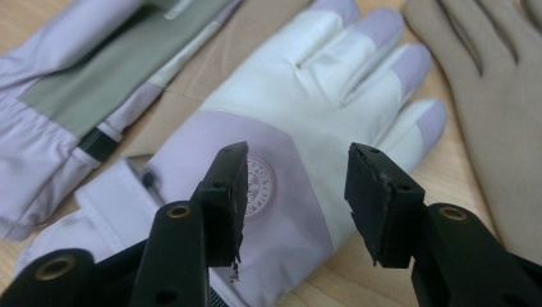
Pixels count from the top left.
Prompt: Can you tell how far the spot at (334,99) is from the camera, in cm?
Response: The depth is 12 cm.

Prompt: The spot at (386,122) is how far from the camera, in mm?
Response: That's 135 mm.

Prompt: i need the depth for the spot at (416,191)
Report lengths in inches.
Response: Roughly 3 in.

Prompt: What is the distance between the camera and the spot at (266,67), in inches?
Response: Its depth is about 5 in.

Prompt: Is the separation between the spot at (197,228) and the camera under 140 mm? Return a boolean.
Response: True

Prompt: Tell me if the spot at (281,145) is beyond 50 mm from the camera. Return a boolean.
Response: True

